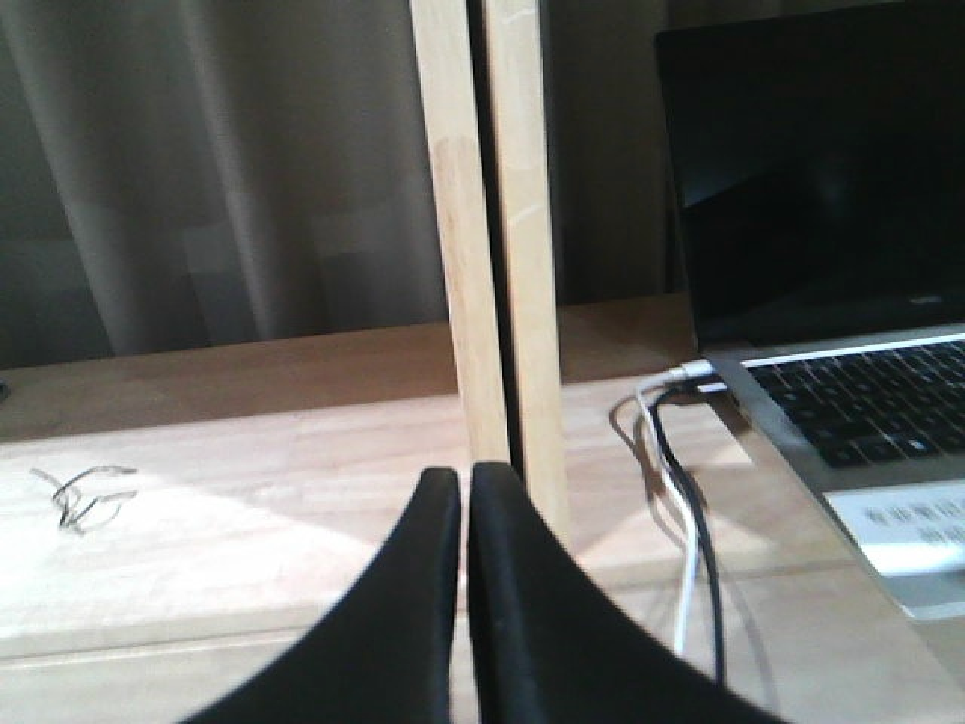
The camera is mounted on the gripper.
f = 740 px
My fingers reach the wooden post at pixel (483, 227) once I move 0.9 centimeters to the right, 0.6 centimeters up and 16.7 centimeters forward.
